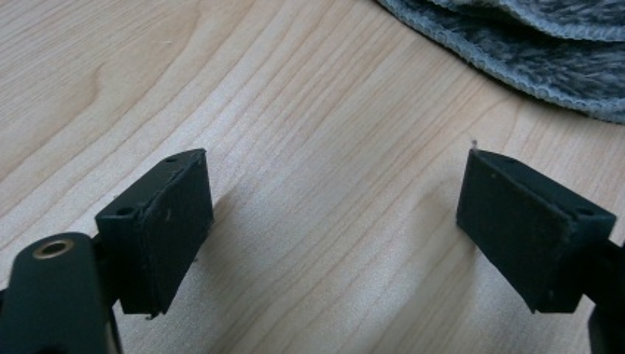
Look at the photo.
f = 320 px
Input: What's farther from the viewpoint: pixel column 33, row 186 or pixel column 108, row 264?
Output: Pixel column 33, row 186.
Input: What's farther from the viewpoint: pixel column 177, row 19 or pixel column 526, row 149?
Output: Pixel column 177, row 19.
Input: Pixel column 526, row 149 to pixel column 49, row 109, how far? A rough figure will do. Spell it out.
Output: Eighteen centimetres.
